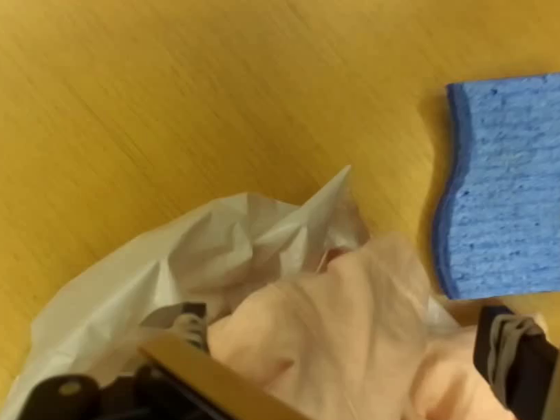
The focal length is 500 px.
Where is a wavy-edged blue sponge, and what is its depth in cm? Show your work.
Pixel: (523, 116)
Opposite edges: (503, 295), (520, 78)
Apparent size = √((520 − 503)² + (295 − 78)²) = 218 px
Actual size ≈ 10.7 cm
Distance = focal length × actual size ÷ apparent size = 500 × 10.7 ÷ 218 = 24.5 cm
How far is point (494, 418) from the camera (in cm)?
24.8
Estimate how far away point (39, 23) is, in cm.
27.4
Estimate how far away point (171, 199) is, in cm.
27.9
